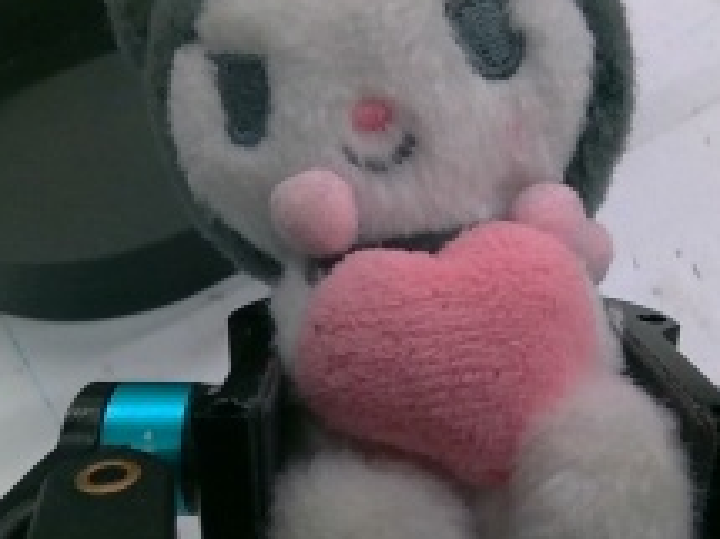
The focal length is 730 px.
Input: Would you say the spot at pixel (544, 41) lies more than 9 cm from where the camera is?
Output: No.
Input: Depth to the spot at pixel (309, 413), please. Use a full sentence.
Output: From the viewpoint of this photo, the spot at pixel (309, 413) is 6.3 cm away.
Input: How far back from the lens is the spot at pixel (356, 192)? Use a full sentence.
Output: The distance from the camera to the spot at pixel (356, 192) is 6.9 cm.
Input: How far is the spot at pixel (356, 192) from the spot at pixel (534, 396)? Use a full sentence.
Output: The spot at pixel (534, 396) lies at a distance from the spot at pixel (356, 192) of about 2.6 cm.
